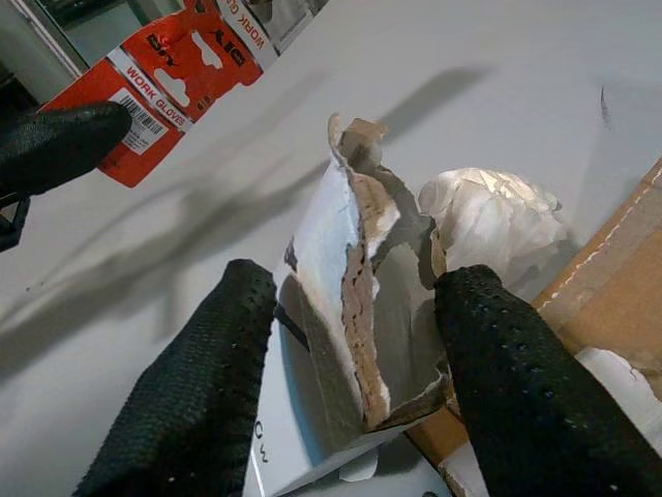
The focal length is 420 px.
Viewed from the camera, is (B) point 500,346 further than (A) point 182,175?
No

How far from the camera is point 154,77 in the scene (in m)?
0.19

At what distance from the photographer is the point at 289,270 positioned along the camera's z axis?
0.12 m

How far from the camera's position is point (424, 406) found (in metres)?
0.09

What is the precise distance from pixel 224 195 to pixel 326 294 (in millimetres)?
204

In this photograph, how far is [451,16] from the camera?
13.34 inches

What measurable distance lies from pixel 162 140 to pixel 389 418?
0.591 ft

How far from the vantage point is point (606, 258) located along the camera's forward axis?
0.433 feet

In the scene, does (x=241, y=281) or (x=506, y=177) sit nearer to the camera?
(x=241, y=281)

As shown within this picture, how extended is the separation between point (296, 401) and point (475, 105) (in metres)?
0.20

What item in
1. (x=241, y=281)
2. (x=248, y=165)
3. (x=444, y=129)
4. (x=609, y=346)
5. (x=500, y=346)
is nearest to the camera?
(x=500, y=346)

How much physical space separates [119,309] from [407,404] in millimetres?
208

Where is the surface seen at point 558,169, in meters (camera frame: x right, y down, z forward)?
(0.100, -0.033, 0.185)

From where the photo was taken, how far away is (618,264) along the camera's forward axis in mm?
130

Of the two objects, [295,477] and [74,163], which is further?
[74,163]

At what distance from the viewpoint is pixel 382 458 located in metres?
0.12

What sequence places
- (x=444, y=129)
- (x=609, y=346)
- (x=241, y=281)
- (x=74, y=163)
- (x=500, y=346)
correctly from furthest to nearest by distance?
(x=444, y=129), (x=74, y=163), (x=609, y=346), (x=241, y=281), (x=500, y=346)

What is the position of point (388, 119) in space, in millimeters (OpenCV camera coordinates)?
(36, -79, 268)

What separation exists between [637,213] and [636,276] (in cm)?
2.1

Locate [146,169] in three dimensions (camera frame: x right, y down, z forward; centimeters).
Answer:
(-9.5, -3.8, 21.4)

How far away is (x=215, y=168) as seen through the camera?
1.035 feet

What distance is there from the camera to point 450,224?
13.4cm
